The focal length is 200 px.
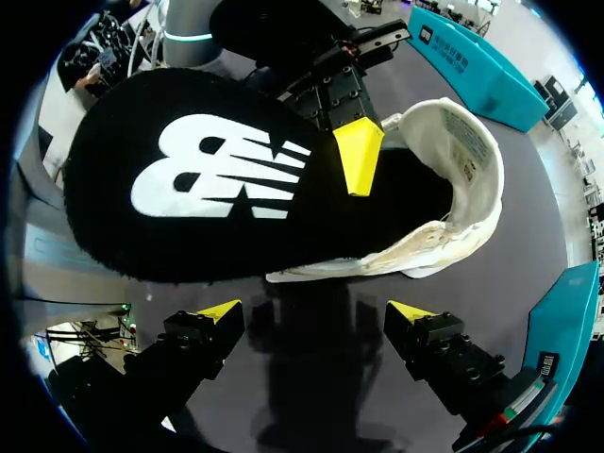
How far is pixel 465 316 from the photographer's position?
0.18 meters

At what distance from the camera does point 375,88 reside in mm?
263

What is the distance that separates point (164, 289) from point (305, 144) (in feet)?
0.81

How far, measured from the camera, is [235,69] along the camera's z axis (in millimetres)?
290

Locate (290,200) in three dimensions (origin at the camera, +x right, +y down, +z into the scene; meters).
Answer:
(-0.008, -0.010, 0.064)

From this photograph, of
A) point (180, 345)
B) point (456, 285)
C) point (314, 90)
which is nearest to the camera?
point (180, 345)

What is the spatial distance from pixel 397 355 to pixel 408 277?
0.292 ft

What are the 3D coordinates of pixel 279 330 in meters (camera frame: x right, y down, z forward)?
(-0.036, 0.101, 0.184)

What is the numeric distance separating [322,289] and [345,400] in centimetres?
13.9

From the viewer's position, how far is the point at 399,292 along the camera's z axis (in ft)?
0.63

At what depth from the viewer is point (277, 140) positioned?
0.06 m

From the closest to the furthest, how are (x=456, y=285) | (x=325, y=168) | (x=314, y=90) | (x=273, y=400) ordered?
(x=325, y=168) → (x=314, y=90) → (x=273, y=400) → (x=456, y=285)

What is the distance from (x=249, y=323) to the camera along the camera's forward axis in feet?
0.61

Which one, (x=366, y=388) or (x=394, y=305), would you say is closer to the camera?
(x=394, y=305)

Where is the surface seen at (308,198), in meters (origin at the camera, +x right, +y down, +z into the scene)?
(-0.003, -0.012, 0.071)

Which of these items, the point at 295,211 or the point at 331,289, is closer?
the point at 295,211

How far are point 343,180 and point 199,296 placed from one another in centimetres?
20.2

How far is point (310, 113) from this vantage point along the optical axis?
104 mm

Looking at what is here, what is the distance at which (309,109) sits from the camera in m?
0.10

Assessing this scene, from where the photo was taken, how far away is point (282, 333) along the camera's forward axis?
0.18 meters

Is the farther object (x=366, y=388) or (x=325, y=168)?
(x=366, y=388)

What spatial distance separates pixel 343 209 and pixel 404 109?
27.7 cm

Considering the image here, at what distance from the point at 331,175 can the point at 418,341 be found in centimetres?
8.0
